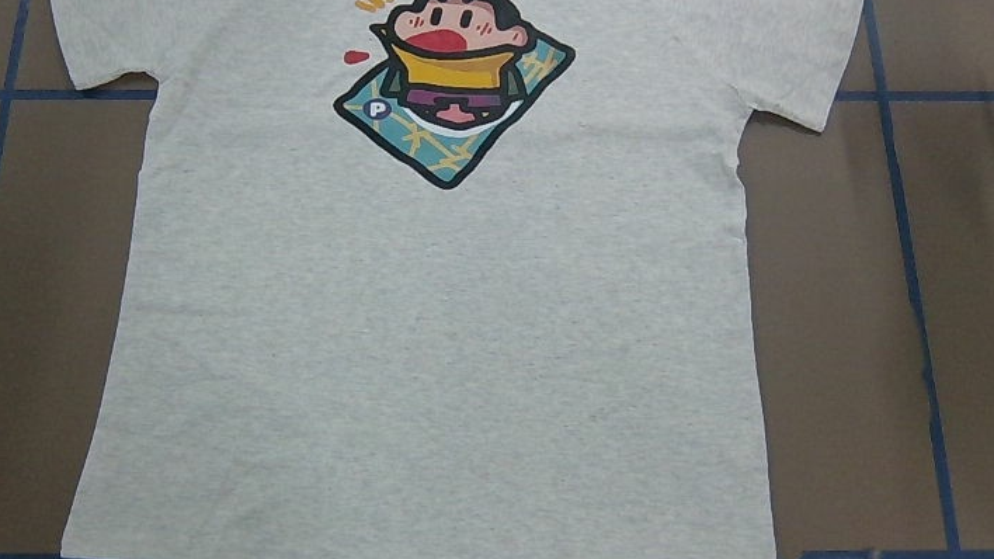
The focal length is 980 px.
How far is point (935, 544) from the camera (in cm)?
76.5
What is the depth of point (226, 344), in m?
0.816
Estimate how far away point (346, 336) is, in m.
0.817
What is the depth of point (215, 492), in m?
0.770
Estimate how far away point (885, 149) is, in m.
0.885
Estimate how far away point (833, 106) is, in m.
0.898
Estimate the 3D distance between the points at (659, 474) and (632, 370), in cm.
8.5
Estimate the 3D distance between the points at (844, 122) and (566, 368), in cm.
34.6
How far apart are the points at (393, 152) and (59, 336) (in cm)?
32.0
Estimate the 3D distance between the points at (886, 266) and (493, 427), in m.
0.370
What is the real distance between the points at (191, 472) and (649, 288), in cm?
40.1
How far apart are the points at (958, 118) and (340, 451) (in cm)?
62.4
